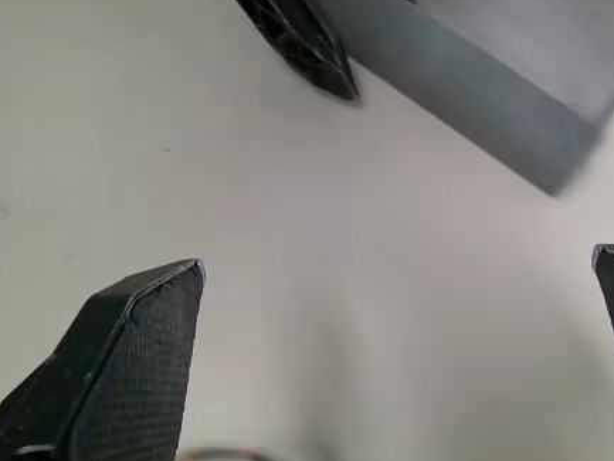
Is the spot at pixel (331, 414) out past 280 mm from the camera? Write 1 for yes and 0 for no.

0

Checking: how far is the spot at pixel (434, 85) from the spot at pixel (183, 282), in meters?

0.18 m.

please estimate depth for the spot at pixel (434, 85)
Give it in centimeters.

24 cm.

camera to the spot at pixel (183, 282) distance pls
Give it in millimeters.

93 mm.

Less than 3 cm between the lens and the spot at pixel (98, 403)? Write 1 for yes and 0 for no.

0

